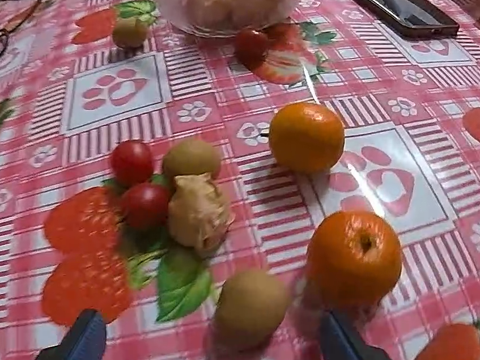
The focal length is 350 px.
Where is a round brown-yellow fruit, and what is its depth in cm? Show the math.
Location: (253, 303)
Opposite edges: (219, 298), (281, 322)
Span in pixels = sqrt((281 - 219)**2 + (322 - 298)**2) = 66 px
Physical span ~ 2.3 cm
Distance from the camera = focal length * physical span / span in pixels = 350 * 2.3 / 66 = 12.2 cm
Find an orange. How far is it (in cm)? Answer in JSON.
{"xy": [306, 132], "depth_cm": 14.0}
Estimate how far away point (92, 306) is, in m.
0.14
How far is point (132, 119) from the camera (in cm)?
19.7
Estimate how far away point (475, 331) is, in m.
0.11
